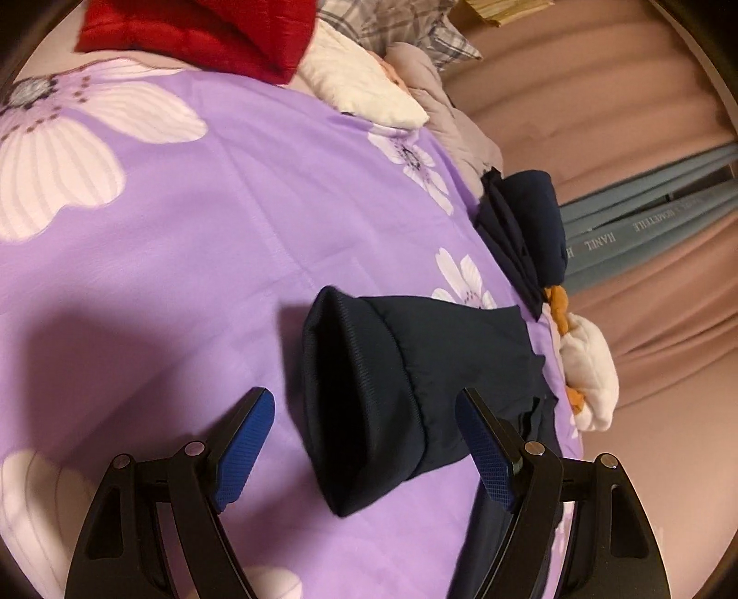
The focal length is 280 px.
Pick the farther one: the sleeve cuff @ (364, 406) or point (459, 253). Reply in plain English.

Point (459, 253) is farther.

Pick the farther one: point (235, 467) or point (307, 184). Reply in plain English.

Point (307, 184) is farther.

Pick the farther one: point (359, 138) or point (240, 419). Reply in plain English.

Point (359, 138) is farther.

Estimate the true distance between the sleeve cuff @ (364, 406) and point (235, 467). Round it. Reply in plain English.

Looks like 6 cm.

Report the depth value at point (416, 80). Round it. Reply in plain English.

54 cm from the camera.

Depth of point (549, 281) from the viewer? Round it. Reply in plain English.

It's roughly 60 cm from the lens.

